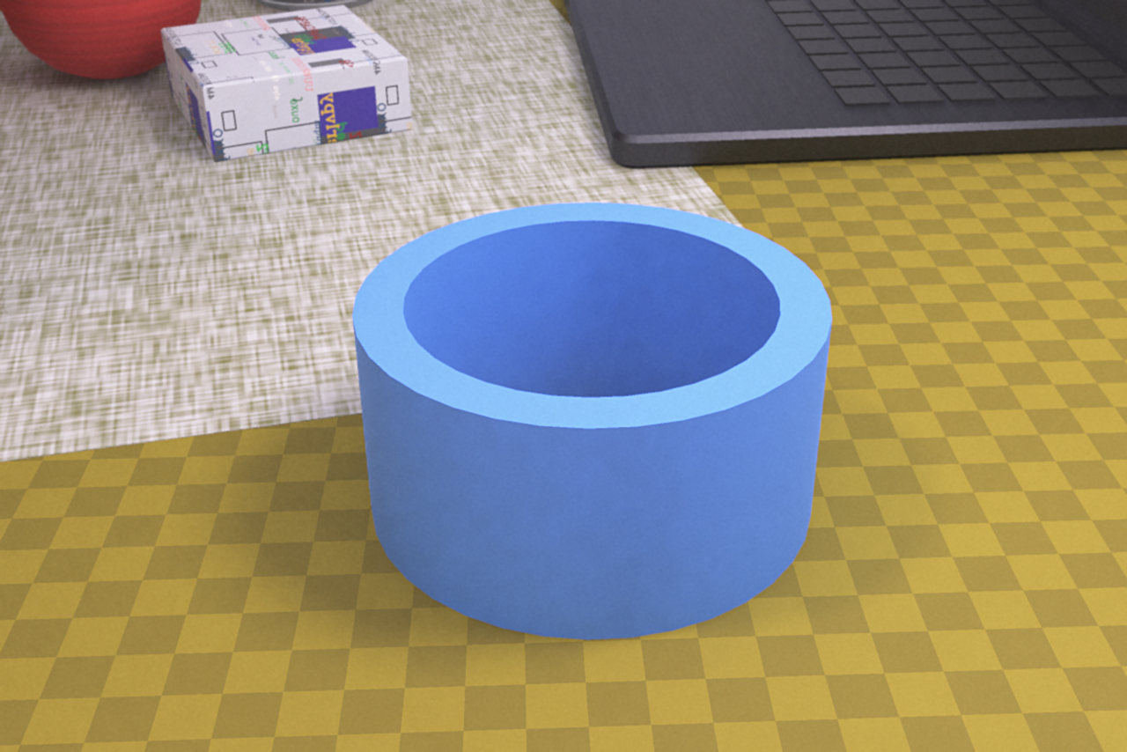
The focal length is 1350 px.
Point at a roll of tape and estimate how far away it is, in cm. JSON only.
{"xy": [595, 470], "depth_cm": 23.7}
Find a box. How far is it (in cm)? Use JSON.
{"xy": [286, 81], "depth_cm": 46.1}
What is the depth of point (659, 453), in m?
0.236
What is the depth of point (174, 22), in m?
0.520
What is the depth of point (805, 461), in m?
0.265
